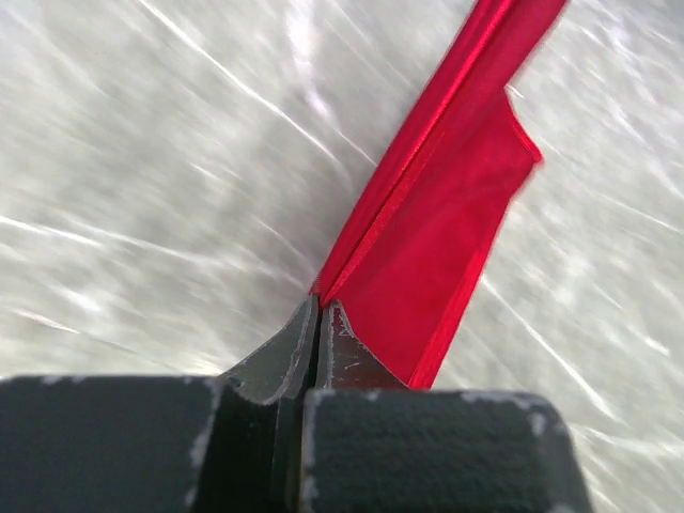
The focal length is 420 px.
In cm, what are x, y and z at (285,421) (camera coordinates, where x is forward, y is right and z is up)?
(5.2, -0.7, -2.0)

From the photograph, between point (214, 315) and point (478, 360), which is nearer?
point (214, 315)

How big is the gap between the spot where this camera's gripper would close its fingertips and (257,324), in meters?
0.160

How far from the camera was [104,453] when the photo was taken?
30 millimetres

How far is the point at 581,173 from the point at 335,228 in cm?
24.2

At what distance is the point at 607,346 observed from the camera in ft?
1.173

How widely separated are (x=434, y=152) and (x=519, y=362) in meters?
0.186

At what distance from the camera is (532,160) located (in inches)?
14.70

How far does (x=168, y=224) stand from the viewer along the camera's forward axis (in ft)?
0.970

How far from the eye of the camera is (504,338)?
1.108ft

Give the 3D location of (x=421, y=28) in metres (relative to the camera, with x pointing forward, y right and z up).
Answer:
(0.372, 0.073, 0.207)

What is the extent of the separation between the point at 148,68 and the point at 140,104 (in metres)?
0.029

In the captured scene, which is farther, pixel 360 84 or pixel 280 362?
pixel 360 84

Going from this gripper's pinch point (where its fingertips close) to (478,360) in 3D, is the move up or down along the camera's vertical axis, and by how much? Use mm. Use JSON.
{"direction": "down", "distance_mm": 62}

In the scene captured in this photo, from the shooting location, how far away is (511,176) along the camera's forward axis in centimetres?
36.5

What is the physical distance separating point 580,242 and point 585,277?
0.032 m

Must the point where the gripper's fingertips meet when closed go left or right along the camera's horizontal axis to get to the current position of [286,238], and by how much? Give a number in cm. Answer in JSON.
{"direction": "left", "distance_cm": 3.4}

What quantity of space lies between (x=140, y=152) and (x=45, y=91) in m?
0.077

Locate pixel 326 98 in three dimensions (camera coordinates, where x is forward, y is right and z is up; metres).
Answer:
(0.340, -0.011, 0.130)

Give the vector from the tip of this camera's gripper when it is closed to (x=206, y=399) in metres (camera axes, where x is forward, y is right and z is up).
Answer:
(-0.115, -0.005, 0.006)

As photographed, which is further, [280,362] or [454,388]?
[454,388]

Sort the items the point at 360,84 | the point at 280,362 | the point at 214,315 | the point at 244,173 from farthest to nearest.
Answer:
the point at 360,84, the point at 244,173, the point at 214,315, the point at 280,362

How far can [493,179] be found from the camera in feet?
1.181

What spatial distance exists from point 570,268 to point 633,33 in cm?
27.1

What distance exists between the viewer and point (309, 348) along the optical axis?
0.098 m

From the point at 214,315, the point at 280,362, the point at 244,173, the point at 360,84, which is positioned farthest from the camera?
the point at 360,84

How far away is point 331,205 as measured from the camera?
325 millimetres
